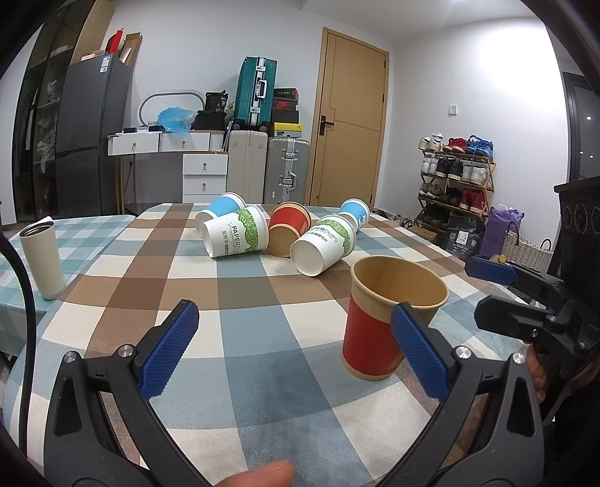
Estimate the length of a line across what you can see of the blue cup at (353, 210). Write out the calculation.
True size ≈ 7.0 cm
Endpoints: (344, 201), (365, 222)
Size in the image = √((365 − 344)² + (222 − 201)²) = 30 px
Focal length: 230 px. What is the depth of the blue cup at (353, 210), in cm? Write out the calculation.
Depth = focal length × true size ÷ size in the image = 230 × 7.0 ÷ 30 = 53.7 cm
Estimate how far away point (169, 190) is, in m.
2.075
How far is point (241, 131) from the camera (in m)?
1.628
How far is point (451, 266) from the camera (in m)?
0.401
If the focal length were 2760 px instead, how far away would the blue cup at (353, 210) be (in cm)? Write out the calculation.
Depth = focal length × true size ÷ size in the image = 2760 × 7.0 ÷ 30 = 644.0 cm
